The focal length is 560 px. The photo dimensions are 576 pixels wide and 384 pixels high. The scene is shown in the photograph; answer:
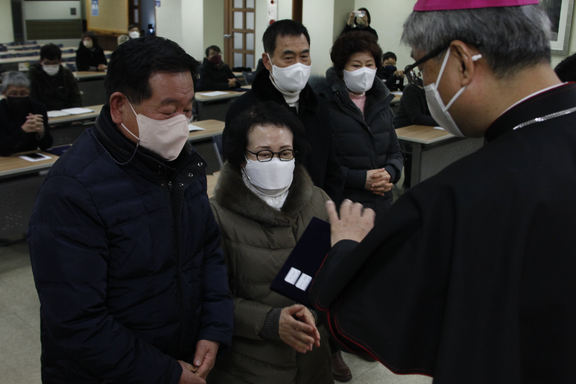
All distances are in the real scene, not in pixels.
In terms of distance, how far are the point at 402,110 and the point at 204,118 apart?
2962 mm

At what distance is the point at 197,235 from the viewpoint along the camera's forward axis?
1.59 metres

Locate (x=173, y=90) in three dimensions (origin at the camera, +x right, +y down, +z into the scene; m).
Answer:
(-0.30, -0.26, 1.47)

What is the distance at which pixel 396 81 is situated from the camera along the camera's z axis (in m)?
7.64

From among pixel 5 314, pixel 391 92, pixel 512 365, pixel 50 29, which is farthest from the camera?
pixel 50 29

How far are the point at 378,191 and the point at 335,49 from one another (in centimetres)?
86

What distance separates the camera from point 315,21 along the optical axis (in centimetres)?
928

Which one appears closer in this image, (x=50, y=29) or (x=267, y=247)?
(x=267, y=247)

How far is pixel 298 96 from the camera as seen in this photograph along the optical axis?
109 inches

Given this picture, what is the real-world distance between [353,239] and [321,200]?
97 cm

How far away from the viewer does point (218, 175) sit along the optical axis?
3.29 m

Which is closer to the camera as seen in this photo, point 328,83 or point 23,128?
point 328,83

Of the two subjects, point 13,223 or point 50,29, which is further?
point 50,29

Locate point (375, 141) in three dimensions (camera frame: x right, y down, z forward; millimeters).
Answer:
(488, -282, 3113)

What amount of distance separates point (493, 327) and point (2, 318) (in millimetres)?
3704

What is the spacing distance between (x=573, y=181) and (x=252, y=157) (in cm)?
123

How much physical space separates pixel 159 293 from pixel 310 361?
0.61 meters

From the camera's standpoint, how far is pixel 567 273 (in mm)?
795

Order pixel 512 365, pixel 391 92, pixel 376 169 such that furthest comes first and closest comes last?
1. pixel 391 92
2. pixel 376 169
3. pixel 512 365

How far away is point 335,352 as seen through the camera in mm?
3107

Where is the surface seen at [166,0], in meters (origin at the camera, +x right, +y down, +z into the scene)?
(-3.42, -5.38, 15.84)

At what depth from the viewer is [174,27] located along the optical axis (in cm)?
1575

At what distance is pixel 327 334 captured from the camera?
6.41 ft
